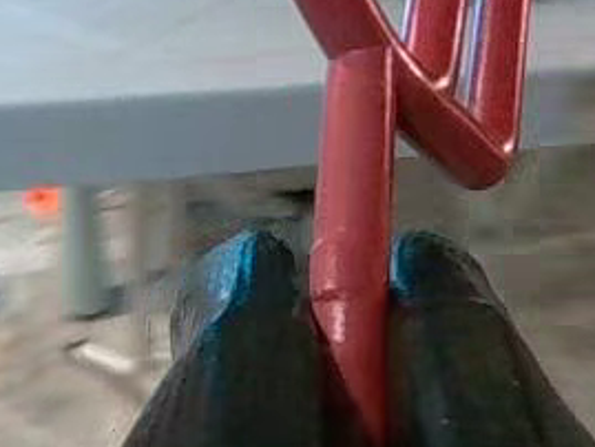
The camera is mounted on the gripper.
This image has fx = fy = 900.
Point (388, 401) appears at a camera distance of 7.6 centimetres.
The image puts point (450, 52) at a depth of 11.0 centimetres.
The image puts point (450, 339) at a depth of 7.2 centimetres.
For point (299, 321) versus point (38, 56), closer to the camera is point (299, 321).
